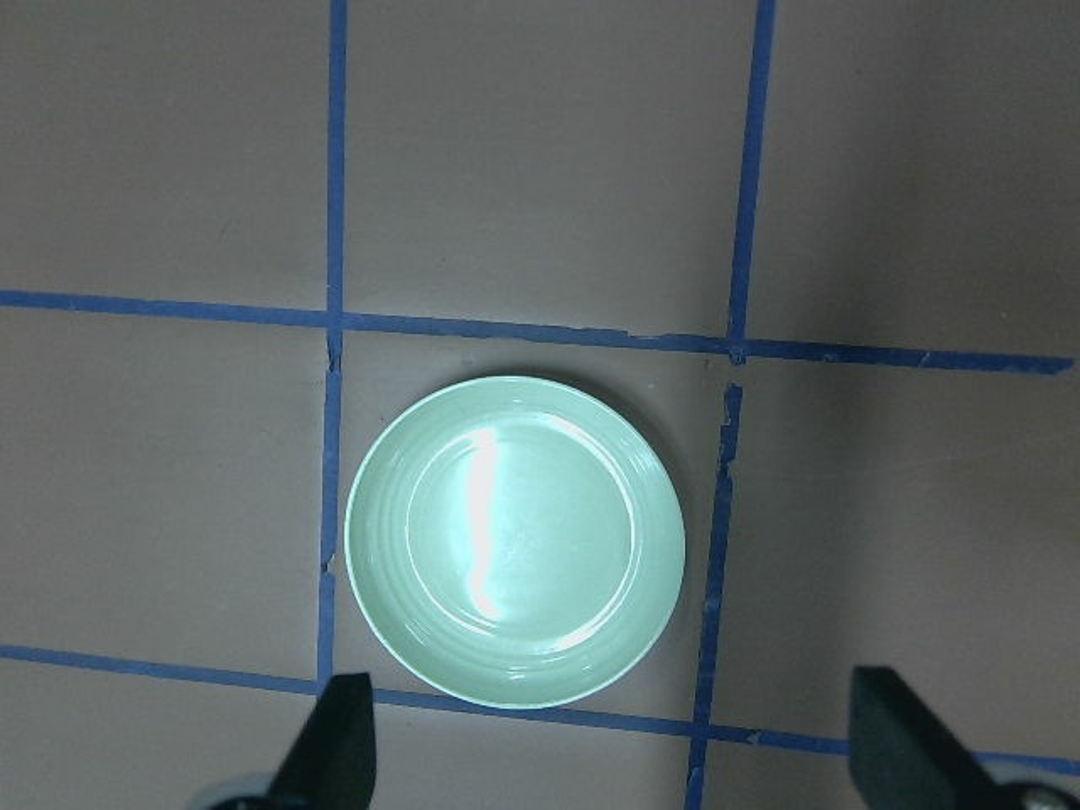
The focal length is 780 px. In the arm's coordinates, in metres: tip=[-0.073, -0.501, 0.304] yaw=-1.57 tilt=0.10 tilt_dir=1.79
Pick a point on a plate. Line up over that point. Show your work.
Plate: at (507, 540)
Spot straight below the gripper: (618, 438)
Error right in the image ≈ -0.068 m
Error up in the image ≈ -0.066 m
Image right, in the arm's axes = (cos(yaw), sin(yaw)) = (cos(-1.57), sin(-1.57)) = (0.001, -1.000)
Image up, in the arm's axes = (-sin(yaw), cos(yaw)) = (1.000, 0.001)
Move = error right × image right + error up × image up = -0.068 × (0.001, -1.000) + (-0.066) × (1.000, 0.001) = (-0.066, 0.068) m
Goal = tip + move = (-0.073, -0.501) + (-0.066, 0.068) = (-0.139, -0.433) m
Length of the move = √((-0.066)² + 0.068²) = 0.095 m
Lined up before moving (within 0.02 m)? 0.095 ≥ 0.02, so no
